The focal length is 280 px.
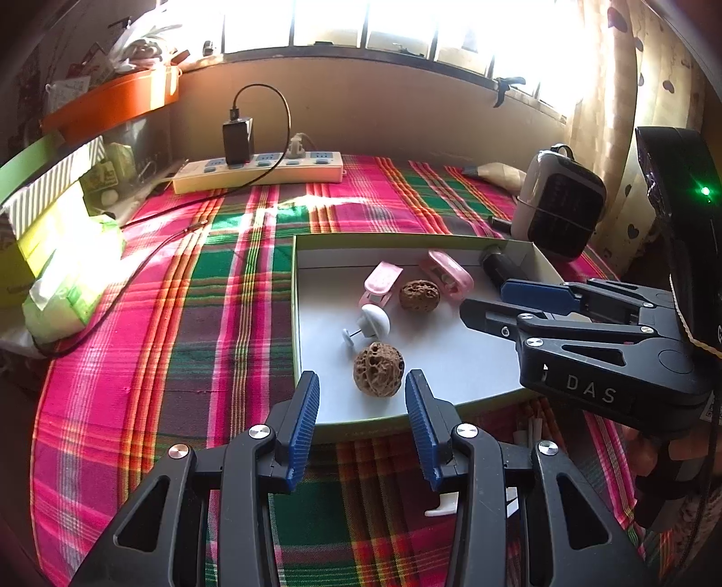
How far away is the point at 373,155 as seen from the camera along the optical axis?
20.58 inches

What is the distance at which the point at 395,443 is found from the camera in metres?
0.144

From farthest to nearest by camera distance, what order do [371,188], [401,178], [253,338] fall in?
[401,178] → [371,188] → [253,338]

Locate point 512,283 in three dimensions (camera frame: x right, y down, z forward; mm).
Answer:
(105, -16, 172)

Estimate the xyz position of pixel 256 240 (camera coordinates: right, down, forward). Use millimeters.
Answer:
(-103, -65, 254)

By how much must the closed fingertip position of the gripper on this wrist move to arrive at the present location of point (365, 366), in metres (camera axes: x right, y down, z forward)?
(0.003, -0.002, 0.020)

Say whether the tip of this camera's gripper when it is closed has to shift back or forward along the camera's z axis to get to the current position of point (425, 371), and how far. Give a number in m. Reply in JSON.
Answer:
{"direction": "forward", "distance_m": 0.048}

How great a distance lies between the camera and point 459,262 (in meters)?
0.254

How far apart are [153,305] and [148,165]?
37.5 centimetres

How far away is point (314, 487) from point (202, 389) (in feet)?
0.300

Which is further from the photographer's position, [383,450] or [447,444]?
[383,450]

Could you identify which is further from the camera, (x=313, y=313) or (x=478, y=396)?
(x=313, y=313)

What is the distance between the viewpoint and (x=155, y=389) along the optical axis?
0.469 ft

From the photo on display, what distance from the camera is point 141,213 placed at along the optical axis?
0.287m

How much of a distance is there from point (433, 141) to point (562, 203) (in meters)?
0.364

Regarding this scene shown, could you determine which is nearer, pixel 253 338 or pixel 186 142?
pixel 253 338

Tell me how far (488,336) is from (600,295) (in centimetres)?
9.8

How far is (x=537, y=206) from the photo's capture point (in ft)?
0.853

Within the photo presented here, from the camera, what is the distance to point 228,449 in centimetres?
6.6

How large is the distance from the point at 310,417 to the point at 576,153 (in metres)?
0.675

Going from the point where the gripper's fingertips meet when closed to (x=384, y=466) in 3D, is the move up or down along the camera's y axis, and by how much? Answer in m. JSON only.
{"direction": "down", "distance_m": 0.053}

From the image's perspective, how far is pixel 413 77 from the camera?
40.5 cm

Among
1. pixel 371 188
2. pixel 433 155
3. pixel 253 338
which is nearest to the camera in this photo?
pixel 253 338

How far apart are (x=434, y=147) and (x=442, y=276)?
0.447 meters

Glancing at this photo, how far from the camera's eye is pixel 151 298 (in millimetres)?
190

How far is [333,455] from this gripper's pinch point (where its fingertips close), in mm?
49

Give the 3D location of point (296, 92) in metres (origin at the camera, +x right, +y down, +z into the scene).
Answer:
(-0.125, -0.412, 0.409)
